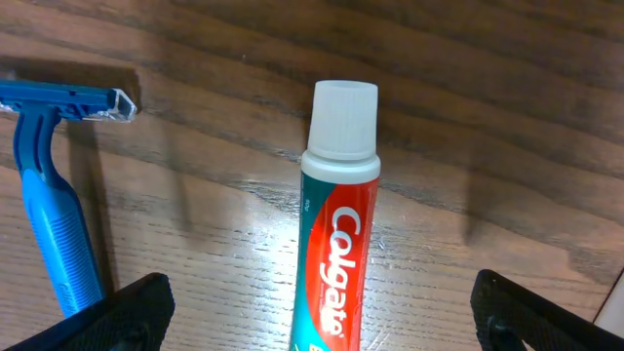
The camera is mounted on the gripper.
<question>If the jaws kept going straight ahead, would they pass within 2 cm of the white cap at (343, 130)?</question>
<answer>no</answer>
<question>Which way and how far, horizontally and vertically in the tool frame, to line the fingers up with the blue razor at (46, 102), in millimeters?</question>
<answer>Move the gripper 71 mm to the left and 53 mm up.</answer>
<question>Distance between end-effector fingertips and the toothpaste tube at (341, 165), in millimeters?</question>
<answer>Distance is 41 mm.</answer>
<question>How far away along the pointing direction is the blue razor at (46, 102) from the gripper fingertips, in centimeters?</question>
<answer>1.4 cm in the pointing direction.</answer>
